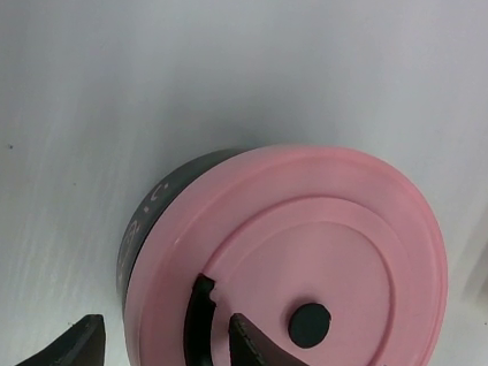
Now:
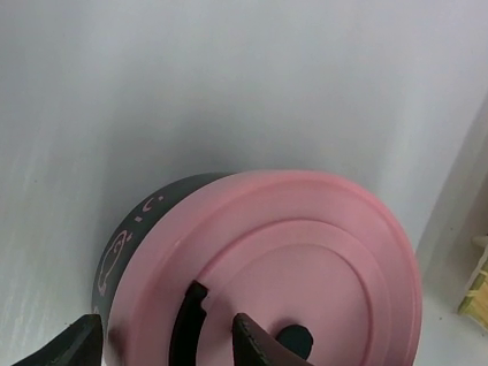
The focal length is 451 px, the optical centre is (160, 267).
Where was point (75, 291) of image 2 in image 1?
[110, 286]
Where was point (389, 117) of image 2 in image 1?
[437, 117]
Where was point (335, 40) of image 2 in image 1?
[380, 38]
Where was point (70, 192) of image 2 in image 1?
[107, 195]
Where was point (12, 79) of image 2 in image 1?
[53, 90]
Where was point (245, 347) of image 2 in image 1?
on the gripper
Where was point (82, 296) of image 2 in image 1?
[116, 291]
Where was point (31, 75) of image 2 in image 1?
[72, 85]
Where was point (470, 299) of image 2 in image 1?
out of view
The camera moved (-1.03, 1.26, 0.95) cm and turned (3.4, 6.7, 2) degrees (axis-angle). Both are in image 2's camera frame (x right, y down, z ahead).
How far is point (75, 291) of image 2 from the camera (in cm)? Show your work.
Same point in image 1: (110, 286)
Lens distortion: small
Corrected for the turn = (110, 286) rotated by (-3.4, -6.7, -2) degrees = (57, 316)
Shift in y = 316 - 291 = 25 px
Pixels from centre = 316 - 267 = 49 px
Depth = (focal length × move down - pixels from centre × move ahead) / shift = (451 × 1.26 - 49 × 0.95) / 25 = (568.26 - 46.55) / 25 = 521.71 / 25 = 20.9 cm
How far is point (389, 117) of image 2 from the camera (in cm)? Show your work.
Same point in image 1: (437, 117)
Lens distortion: small
Corrected for the turn = (437, 117) rotated by (-3.4, -6.7, -2) degrees = (361, 146)
Shift in y = 146 - 117 = 29 px
Pixels from centre = 146 - 267 = -121 px
Depth = (focal length × move down - pixels from centre × move ahead) / shift = (451 × 1.26 - (-121) × 0.95) / 29 = (568.26 - (-114.95)) / 29 = 683.21 / 29 = 23.6 cm
